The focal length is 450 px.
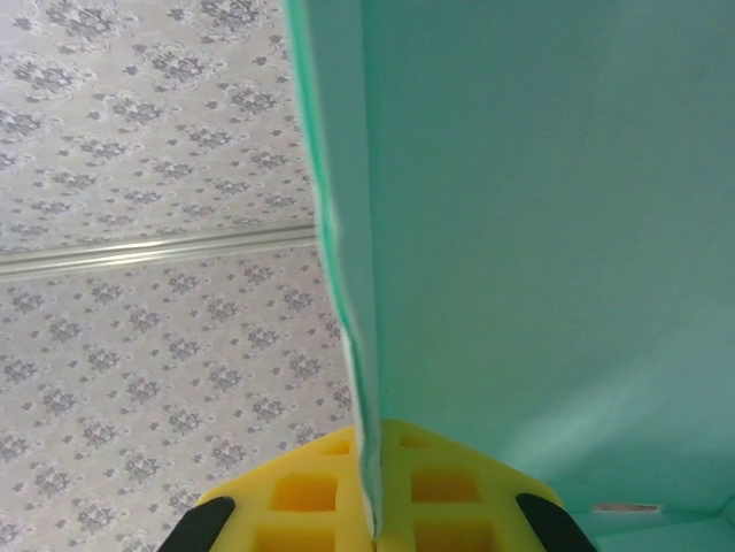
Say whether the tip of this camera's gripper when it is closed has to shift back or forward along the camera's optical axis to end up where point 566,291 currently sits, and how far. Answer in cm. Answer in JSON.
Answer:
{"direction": "forward", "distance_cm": 4.2}

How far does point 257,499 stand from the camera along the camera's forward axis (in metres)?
0.063

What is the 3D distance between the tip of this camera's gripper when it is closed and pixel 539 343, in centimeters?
7.3

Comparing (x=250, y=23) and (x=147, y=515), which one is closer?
(x=250, y=23)

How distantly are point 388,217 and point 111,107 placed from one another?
0.482 m

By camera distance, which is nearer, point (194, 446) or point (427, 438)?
point (427, 438)

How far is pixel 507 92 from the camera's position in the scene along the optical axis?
0.403 ft

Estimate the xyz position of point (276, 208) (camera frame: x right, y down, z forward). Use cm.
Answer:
(-15.5, -11.3, 74.7)

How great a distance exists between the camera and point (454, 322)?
5.60 inches

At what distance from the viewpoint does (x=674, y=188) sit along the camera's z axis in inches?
4.78

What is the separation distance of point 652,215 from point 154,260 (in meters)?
0.796

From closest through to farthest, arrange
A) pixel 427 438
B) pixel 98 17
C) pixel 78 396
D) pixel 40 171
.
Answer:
pixel 427 438
pixel 98 17
pixel 40 171
pixel 78 396

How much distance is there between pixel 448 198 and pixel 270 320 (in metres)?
0.653

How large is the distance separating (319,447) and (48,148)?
61.5 cm

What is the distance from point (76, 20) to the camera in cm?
39.0

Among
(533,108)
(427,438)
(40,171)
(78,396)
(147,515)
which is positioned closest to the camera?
(427,438)

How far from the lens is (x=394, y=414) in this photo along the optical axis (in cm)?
15.0

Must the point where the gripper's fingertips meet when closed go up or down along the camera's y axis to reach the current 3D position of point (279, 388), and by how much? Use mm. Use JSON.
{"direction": "down", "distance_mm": 141}

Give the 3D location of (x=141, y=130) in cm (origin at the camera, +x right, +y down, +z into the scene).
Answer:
(-26.9, -17.3, 52.8)

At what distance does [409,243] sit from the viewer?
0.455 ft

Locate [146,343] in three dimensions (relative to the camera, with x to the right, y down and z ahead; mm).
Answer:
(-365, 109, 731)

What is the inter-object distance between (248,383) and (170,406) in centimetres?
12.4

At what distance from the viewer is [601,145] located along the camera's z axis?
122 mm

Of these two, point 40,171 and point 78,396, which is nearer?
point 40,171

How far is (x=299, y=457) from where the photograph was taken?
76mm

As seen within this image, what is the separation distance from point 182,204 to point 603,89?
673 millimetres

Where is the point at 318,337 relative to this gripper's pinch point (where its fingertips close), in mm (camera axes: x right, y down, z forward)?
(-84, 65, 649)
